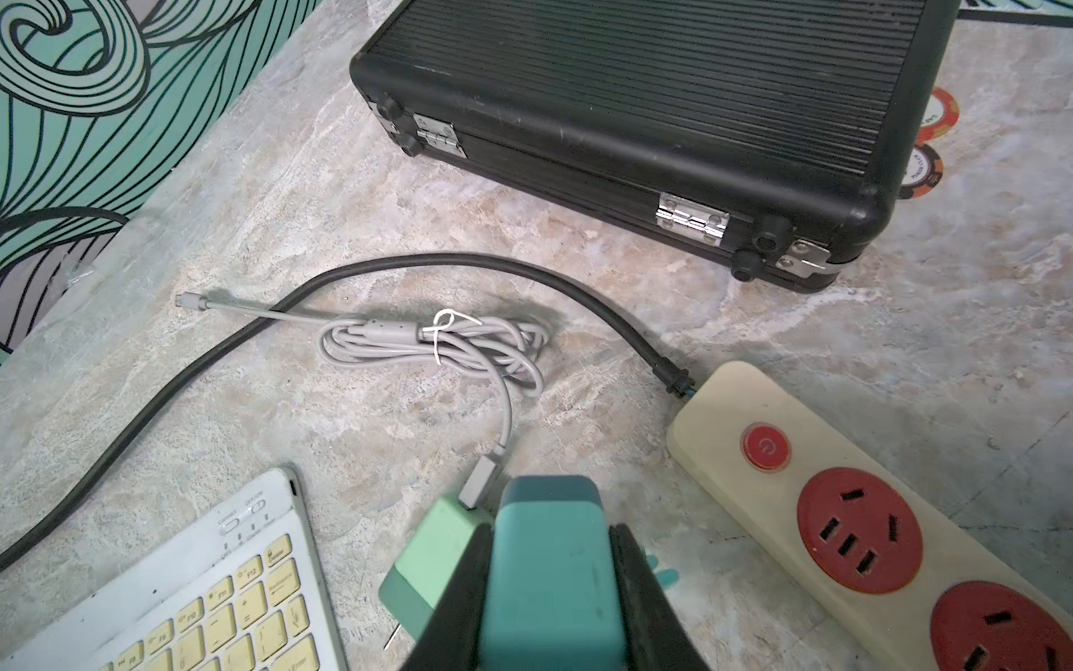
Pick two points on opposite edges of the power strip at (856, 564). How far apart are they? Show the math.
Actual size ~ 5.0 cm
Edge pixels: (823, 607), (914, 492)
Size in the image = sqrt((914 - 823)**2 + (607 - 492)**2) = 147 px
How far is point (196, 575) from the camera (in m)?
0.189
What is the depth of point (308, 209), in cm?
28.4
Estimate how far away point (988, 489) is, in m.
0.152
